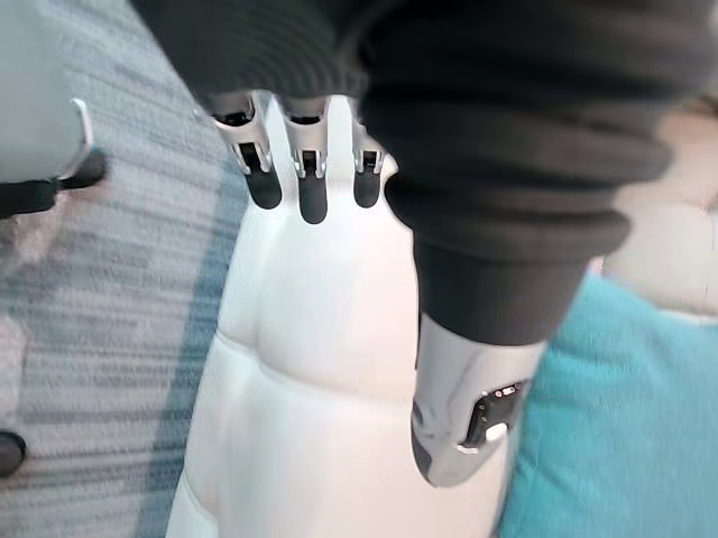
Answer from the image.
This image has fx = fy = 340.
Relative to the camera, pixel (327, 402) sits at a depth of 28 cm.
In camera coordinates, pixel (643, 428) has a depth of 35 cm.
In camera coordinates, the carpet @ (122, 281) has a depth of 52 cm.
As far as I can tell, pixel (108, 222) is 51 cm from the camera.
Of pixel (84, 415) and pixel (456, 342), the one farther from the camera is pixel (84, 415).
